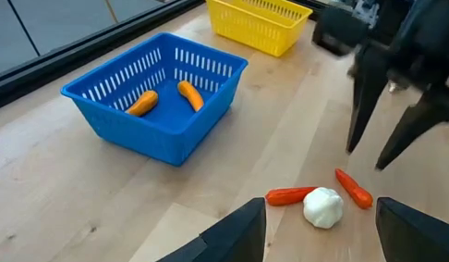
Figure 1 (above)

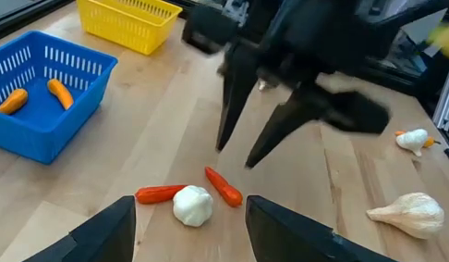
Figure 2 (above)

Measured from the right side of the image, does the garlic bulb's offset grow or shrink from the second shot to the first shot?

shrink

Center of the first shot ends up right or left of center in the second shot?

left

